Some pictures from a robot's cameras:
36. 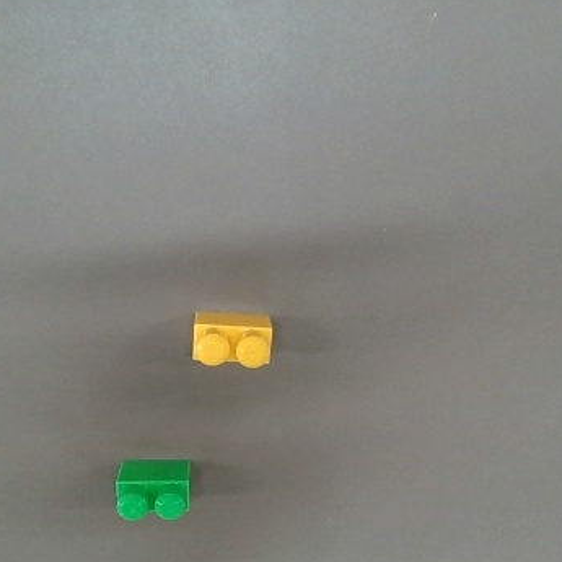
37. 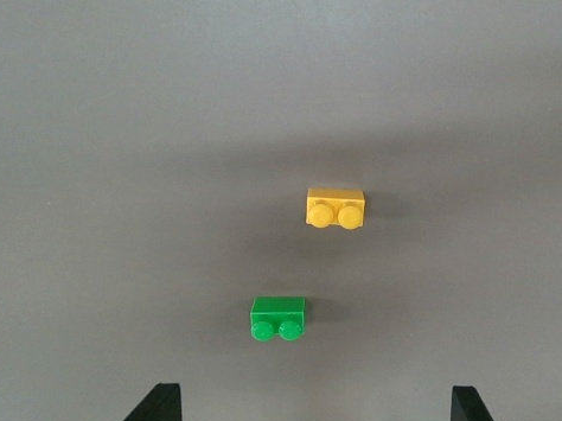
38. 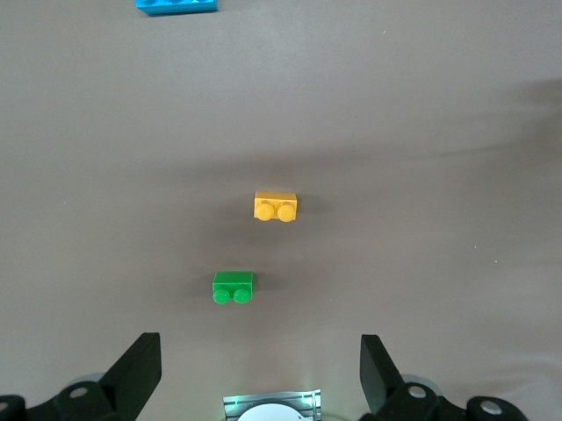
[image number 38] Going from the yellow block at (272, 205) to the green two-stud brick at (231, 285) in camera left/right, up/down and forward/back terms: 3 inches left, 5 inches down and 2 inches forward.
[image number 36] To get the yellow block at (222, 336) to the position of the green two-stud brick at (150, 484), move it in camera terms 3 inches left, 5 inches down and 2 inches forward.
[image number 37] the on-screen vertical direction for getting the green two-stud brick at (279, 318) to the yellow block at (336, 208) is up
